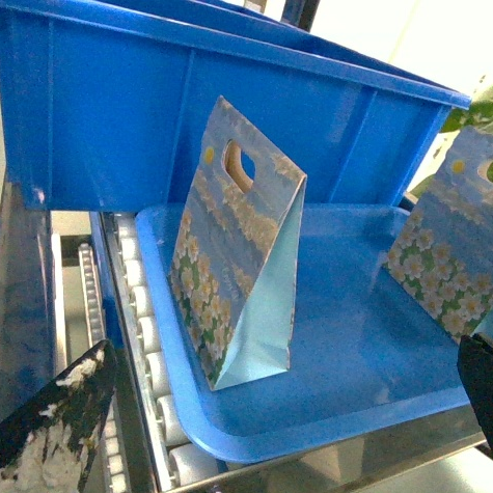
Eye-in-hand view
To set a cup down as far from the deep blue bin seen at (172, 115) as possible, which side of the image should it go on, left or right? right
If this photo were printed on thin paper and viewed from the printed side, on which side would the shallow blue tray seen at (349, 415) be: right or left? right
